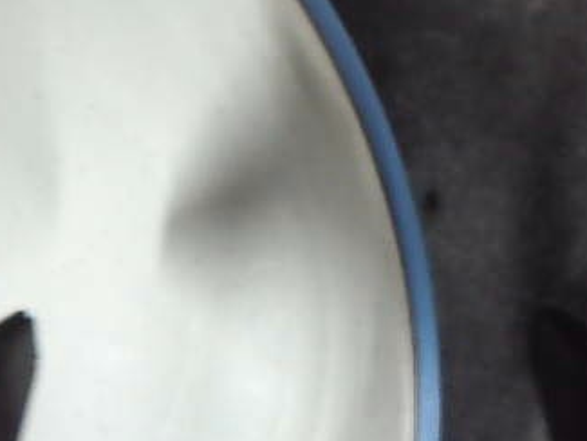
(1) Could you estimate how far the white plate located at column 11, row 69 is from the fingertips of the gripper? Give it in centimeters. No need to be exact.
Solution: Roughly 7 centimeters
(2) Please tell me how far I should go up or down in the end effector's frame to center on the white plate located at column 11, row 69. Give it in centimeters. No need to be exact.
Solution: Up: 3 centimeters
